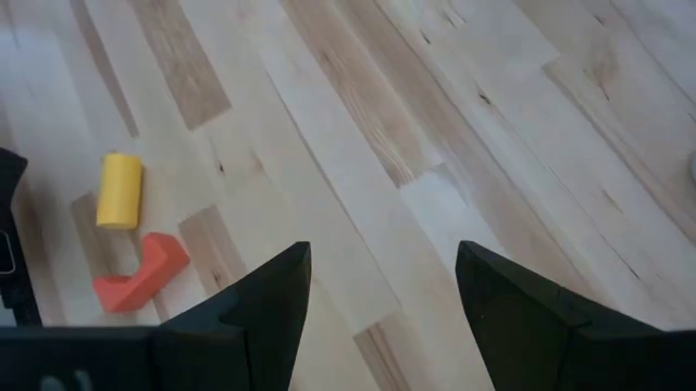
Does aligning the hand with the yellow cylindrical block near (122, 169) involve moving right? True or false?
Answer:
false
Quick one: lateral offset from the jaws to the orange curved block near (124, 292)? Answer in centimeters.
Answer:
18.2 cm to the left
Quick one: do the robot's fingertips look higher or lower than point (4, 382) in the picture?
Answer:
higher
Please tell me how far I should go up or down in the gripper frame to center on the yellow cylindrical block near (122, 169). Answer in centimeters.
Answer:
2.6 cm down
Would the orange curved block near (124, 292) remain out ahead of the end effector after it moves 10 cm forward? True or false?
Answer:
true
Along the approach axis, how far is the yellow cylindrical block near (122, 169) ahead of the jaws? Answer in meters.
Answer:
around 0.188 m
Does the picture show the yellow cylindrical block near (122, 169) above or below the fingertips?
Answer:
above
